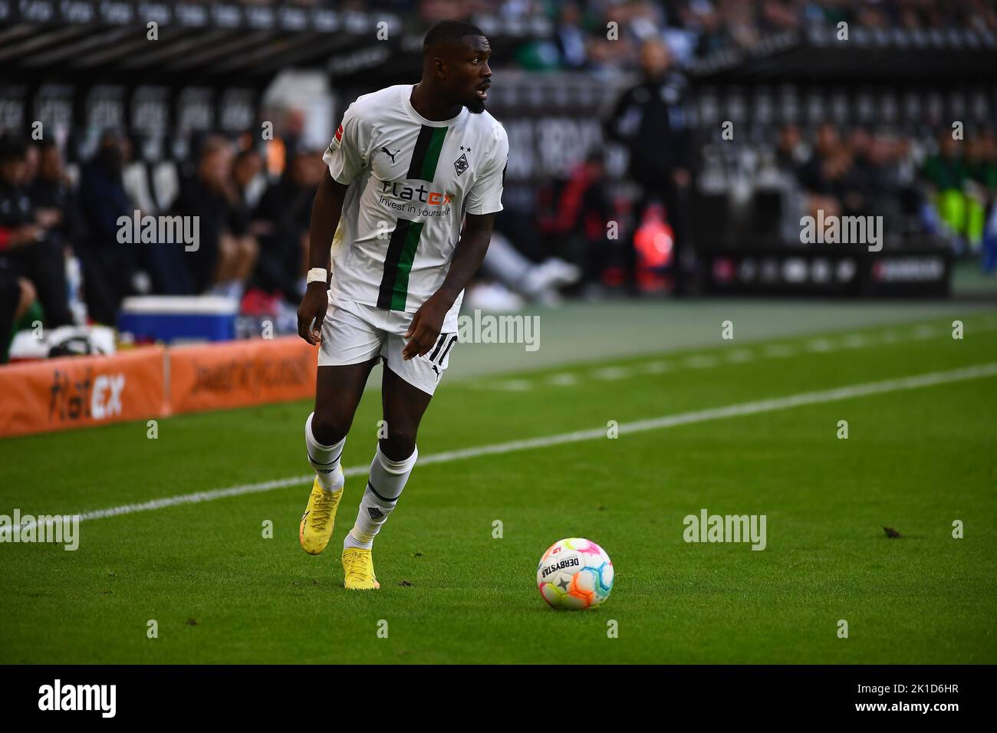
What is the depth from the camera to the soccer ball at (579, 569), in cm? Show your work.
Opposite edges: (536, 574), (614, 574)
Physical span across the line of sight ≈ 30.8 cm
Span in pixels = 614 − 536 = 78 px
Focal length ≈ 1660 px
Distance = focal length × physical span / span in pixels = 1660 × 30.8 / 78 = 655.5 cm
